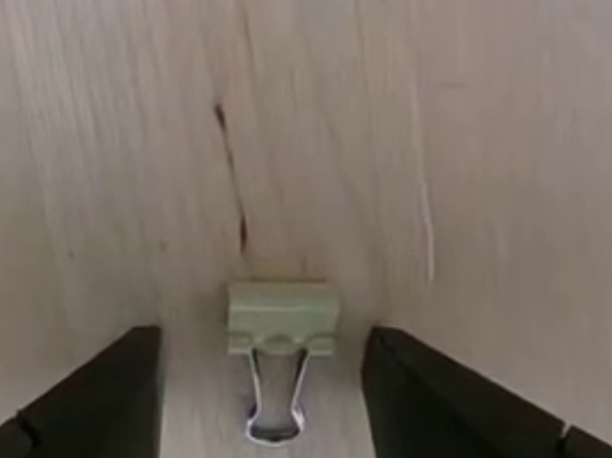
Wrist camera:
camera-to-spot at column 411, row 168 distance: 9.6 cm
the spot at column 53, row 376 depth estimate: 9.4 cm
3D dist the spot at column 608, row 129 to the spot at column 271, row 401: 5.5 cm
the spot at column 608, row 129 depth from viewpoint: 9.9 cm
